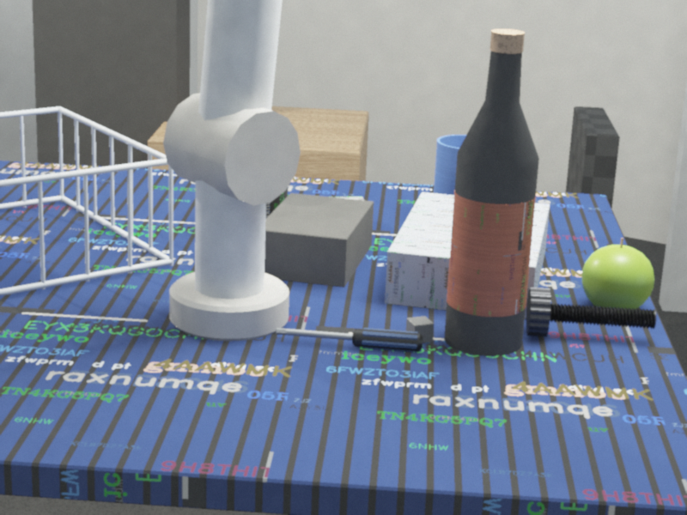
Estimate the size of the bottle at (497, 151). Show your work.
Actual size ≈ 30.5 cm
Opposite edges: (483, 355), (507, 29)
Size in pixels = √((507 − 483)² + (355 − 29)²) = 327 px
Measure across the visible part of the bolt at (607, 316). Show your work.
Actual size ≈ 12.8 cm
Opposite edges: (526, 311), (655, 319)
Size in pixels = √((655 − 526)² + (319 − 311)²) = 129 px
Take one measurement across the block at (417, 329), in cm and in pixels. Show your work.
Actual size ≈ 2.6 cm
Opposite edges: (406, 329), (433, 329)
Size in pixels = 433 − 406 = 27 px
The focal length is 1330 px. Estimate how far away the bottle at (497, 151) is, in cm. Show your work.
Distance from the camera = focal length × actual size ÷ size in pixels = 1330 × 30.5 ÷ 327 = 124.1 cm
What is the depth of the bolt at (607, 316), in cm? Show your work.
Distance from the camera = focal length × actual size ÷ size in pixels = 1330 × 12.8 ÷ 129 = 132.0 cm
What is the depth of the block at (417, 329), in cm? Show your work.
Distance from the camera = focal length × actual size ÷ size in pixels = 1330 × 2.6 ÷ 27 = 128.1 cm
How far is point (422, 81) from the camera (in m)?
4.59
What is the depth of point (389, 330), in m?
1.26
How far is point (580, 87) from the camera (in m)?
4.32
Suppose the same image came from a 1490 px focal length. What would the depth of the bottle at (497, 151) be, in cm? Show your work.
Distance from the camera = focal length × actual size ÷ size in pixels = 1490 × 30.5 ÷ 327 = 139.0 cm
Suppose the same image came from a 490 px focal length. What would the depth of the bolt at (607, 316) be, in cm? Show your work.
Distance from the camera = focal length × actual size ÷ size in pixels = 490 × 12.8 ÷ 129 = 48.6 cm
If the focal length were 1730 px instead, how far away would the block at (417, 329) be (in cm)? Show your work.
Distance from the camera = focal length × actual size ÷ size in pixels = 1730 × 2.6 ÷ 27 = 166.6 cm
